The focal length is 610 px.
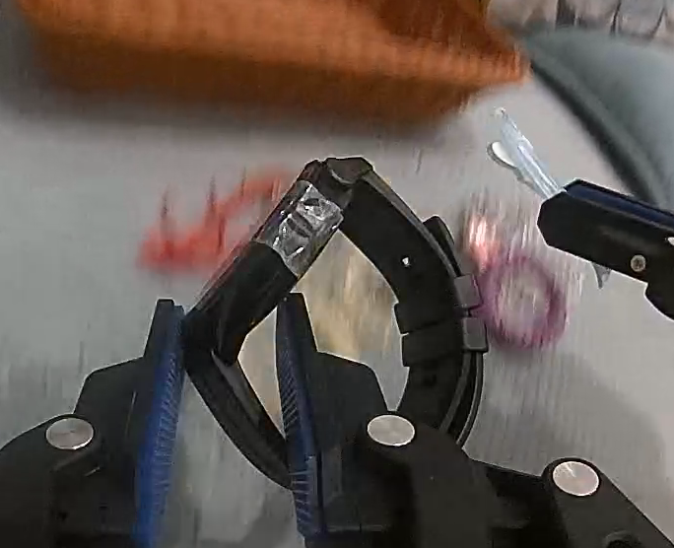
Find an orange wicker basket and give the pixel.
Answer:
[235,9]

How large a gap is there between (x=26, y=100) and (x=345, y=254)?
169 millimetres

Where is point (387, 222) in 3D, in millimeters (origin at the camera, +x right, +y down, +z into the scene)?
(11, -11, 130)

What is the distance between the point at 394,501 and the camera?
76mm

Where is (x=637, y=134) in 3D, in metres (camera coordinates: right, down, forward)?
(0.275, -0.112, 0.490)

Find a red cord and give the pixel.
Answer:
[205,221]

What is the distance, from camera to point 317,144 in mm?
316

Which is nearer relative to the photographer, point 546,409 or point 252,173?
point 546,409

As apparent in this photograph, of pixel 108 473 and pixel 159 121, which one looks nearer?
pixel 108 473

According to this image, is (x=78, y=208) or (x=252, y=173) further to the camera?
(x=252, y=173)

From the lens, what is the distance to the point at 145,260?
226 mm

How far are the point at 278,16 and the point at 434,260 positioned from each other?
307 millimetres

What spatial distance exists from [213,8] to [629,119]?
0.38 m

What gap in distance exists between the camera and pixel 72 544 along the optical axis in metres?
0.07

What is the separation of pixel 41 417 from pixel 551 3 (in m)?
0.57

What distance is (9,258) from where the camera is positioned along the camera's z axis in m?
0.20

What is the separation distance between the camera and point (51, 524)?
6.2 cm

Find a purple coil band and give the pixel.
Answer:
[520,305]

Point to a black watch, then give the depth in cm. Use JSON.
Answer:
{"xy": [417, 295], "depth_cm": 13.5}

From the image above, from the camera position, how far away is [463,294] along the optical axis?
0.428ft

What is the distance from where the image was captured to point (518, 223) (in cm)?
34.4
